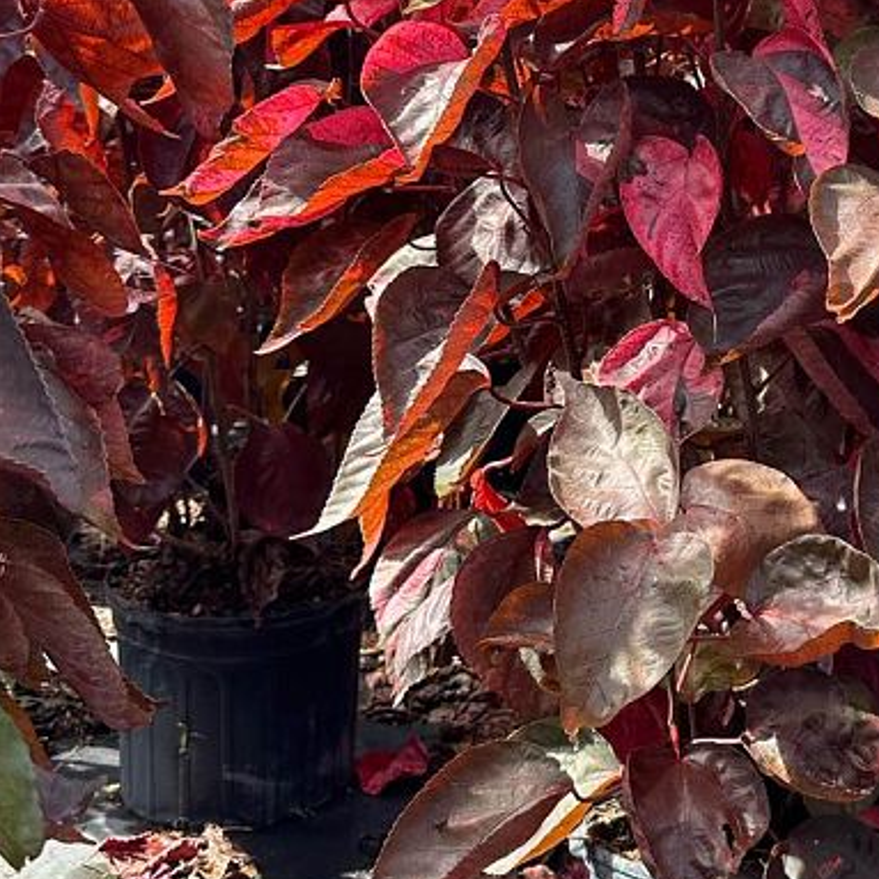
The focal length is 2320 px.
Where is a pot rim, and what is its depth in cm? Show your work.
Location: (239, 618)
Edge pixels: (113, 618), (361, 611)
Size in pixels = sqrt((361 - 113)**2 + (618 - 611)**2) = 248 px
Physical size ~ 29.0 cm
Depth = focal length * physical size / size in pixels = 2320 * 29.0 / 248 = 271.3 cm
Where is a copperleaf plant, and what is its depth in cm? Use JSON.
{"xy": [721, 81], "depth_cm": 154.5}
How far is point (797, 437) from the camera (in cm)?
171.5
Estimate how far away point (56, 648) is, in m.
1.269
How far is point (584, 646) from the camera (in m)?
1.434
